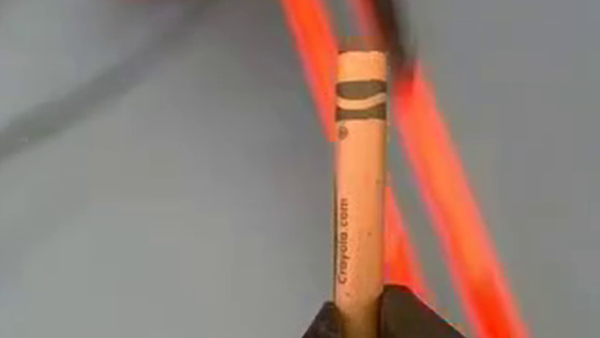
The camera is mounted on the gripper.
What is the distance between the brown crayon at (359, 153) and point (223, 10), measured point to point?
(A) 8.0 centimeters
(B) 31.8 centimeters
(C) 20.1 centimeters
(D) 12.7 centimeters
(C)
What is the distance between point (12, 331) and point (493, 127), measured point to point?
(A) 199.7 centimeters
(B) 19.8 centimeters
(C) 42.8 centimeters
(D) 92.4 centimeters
(B)
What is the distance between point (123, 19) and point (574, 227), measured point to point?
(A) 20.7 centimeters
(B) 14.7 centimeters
(A)
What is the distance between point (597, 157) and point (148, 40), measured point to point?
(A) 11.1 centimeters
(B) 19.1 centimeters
(B)
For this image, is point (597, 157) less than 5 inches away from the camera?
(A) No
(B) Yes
(A)
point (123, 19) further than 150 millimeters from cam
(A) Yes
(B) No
(A)
